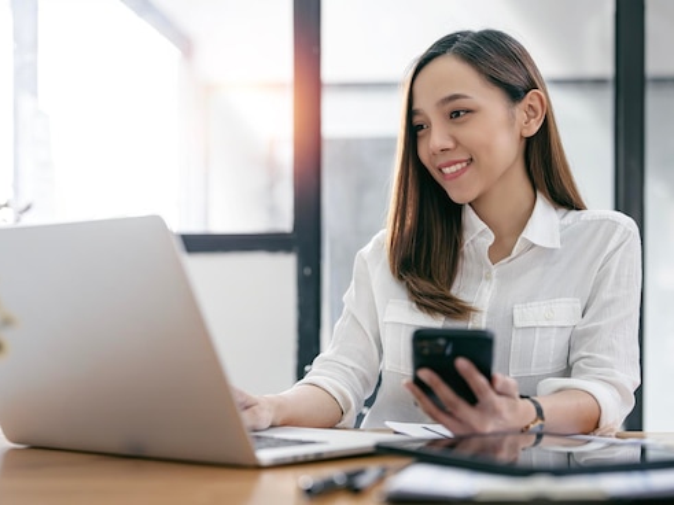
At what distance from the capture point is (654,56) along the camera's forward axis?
9.87ft

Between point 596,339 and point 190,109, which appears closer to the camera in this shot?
point 596,339

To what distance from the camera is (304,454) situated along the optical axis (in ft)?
3.44

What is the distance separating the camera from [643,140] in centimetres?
293

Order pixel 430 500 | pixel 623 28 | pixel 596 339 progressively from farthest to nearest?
pixel 623 28, pixel 596 339, pixel 430 500

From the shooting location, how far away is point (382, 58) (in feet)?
9.99

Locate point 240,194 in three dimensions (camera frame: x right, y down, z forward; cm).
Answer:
(-30, -18, 303)

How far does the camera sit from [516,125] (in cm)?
179

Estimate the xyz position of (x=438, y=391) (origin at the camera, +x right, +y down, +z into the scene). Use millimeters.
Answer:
(120, 165, 1139)

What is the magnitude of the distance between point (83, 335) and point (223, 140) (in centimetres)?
206

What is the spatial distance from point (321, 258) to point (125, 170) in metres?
0.69

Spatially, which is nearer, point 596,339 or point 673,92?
point 596,339

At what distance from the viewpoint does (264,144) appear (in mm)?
3035

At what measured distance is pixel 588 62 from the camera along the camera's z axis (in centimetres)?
298

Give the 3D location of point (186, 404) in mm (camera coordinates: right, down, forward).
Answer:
(-157, 158, 1000)

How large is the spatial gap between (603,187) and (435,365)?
2023 mm

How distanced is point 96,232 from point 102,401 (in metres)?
0.23

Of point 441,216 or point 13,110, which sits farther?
point 13,110

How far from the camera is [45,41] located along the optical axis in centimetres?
308

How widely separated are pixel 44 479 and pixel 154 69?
2.26 meters

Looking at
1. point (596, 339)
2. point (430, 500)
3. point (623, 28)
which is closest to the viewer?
point (430, 500)

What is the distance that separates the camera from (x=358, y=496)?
86 centimetres

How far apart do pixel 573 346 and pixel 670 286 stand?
1.54m
